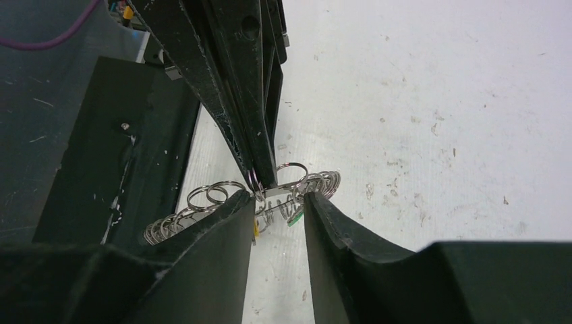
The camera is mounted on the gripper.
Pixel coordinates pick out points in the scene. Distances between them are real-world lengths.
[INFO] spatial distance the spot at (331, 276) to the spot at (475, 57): 50 cm
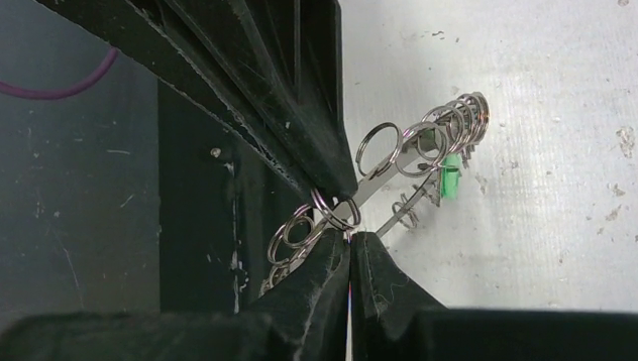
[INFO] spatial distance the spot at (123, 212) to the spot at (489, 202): 31 cm
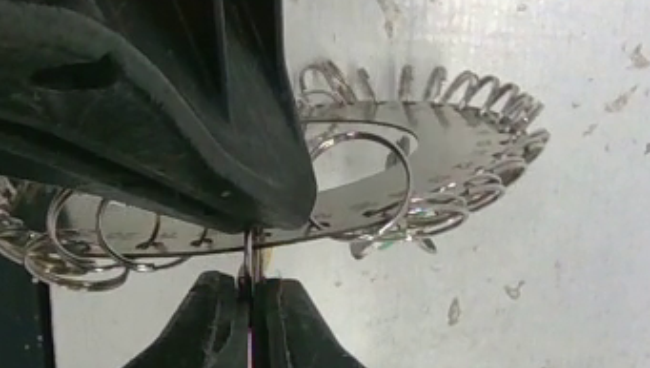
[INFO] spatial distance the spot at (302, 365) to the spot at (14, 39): 5 cm
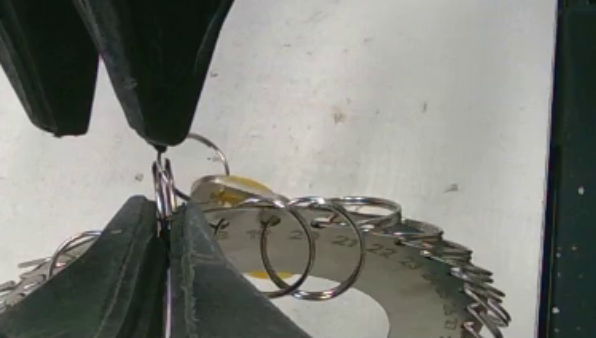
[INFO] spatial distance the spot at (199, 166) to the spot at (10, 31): 22 cm
